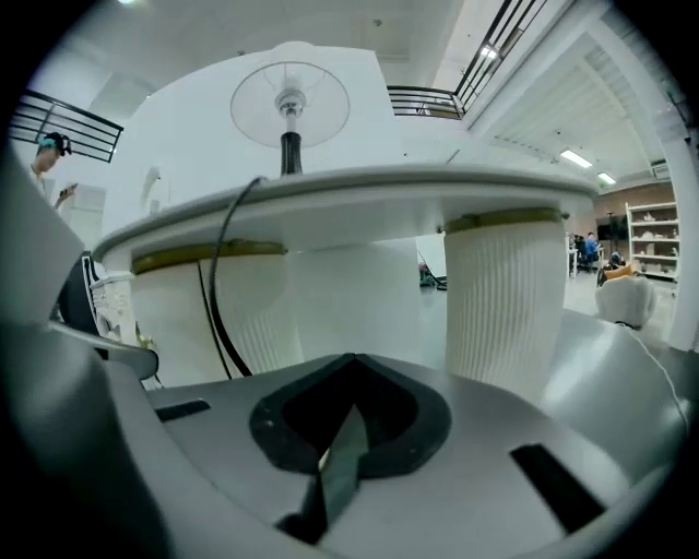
What's the distance to the point at (423, 128) from the camera position? 196.5 cm.
In terms of distance to the camera, which is greater: the point at (256, 322) or the point at (440, 257)? The point at (440, 257).
The point at (499, 218) from the point at (440, 257), distance? 348.2 cm.
Is the point at (499, 218) nearer than 44 cm to the camera or not? Return a boolean. True
How far is the point at (311, 309) from me, looking through this camera? 69.2 cm.
